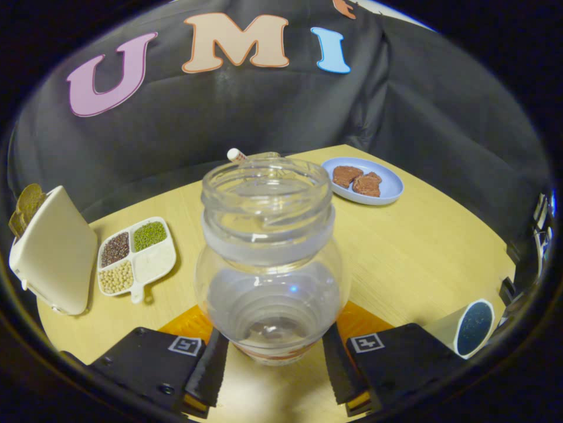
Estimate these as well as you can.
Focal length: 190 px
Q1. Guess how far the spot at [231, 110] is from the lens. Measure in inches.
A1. That's 19.0 in.

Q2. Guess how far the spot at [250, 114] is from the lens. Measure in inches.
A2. That's 20.5 in.

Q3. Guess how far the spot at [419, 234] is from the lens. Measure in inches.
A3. That's 11.5 in.

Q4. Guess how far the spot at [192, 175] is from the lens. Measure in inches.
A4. That's 21.4 in.

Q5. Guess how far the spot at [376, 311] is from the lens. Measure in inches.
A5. That's 7.3 in.

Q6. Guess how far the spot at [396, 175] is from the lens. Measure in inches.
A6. That's 15.8 in.

